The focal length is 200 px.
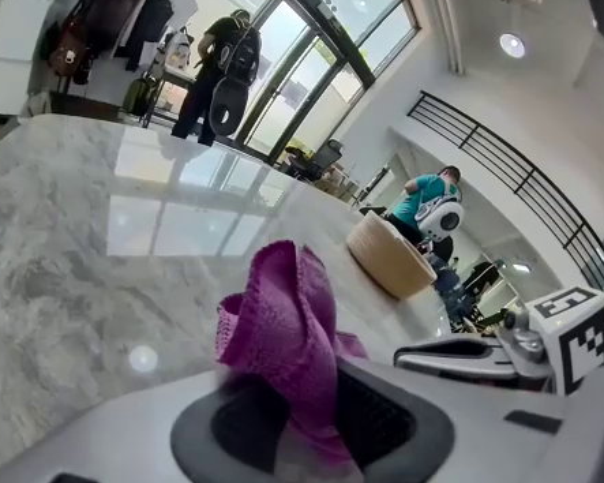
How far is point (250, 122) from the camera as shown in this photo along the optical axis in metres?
3.176

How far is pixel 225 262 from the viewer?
19.6 cm

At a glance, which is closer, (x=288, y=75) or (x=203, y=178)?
(x=203, y=178)

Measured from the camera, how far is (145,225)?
6.45 inches

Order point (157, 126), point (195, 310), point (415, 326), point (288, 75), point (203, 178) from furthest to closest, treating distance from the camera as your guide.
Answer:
point (288, 75), point (157, 126), point (415, 326), point (203, 178), point (195, 310)

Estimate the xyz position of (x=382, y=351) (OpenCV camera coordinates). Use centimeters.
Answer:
(10.6, 14.4, 23.9)

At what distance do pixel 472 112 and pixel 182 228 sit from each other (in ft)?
19.752

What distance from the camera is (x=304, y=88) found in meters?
3.235

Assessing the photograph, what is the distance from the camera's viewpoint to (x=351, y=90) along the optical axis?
3755 mm

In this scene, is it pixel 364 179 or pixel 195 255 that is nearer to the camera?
pixel 195 255

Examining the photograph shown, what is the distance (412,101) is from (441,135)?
1.208m

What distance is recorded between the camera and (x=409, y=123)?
4.373 meters

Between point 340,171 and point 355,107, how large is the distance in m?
1.464

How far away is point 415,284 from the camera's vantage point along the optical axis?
377 mm

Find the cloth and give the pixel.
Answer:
(281, 330)

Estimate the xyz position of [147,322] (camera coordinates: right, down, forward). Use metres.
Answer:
(-0.099, 0.050, 0.108)

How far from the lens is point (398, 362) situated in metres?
0.160

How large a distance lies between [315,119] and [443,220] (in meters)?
3.380
